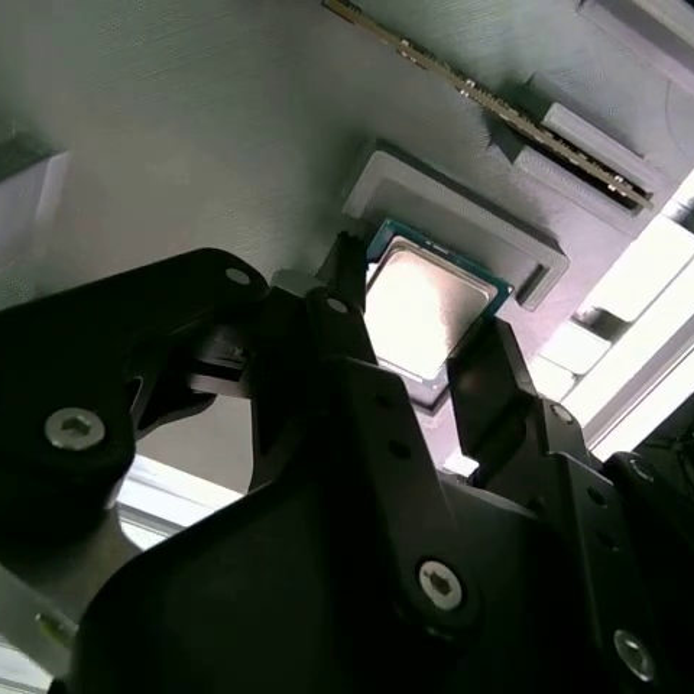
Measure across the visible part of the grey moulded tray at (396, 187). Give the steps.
Physical size ≈ 5.9 cm
Edge pixels: (358, 175), (558, 279)
Size in the image = √((558 − 358)² + (279 − 175)²) = 225 px
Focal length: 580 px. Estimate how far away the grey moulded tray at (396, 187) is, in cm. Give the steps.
Distance from the camera = focal length × physical size / size in the image = 580 × 5.9 / 225 = 15.2 cm
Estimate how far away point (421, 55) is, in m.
0.117
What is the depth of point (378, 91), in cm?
13.8
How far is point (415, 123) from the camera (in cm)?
14.2
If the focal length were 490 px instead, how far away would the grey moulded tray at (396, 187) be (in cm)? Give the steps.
Distance from the camera = focal length × physical size / size in the image = 490 × 5.9 / 225 = 12.8 cm
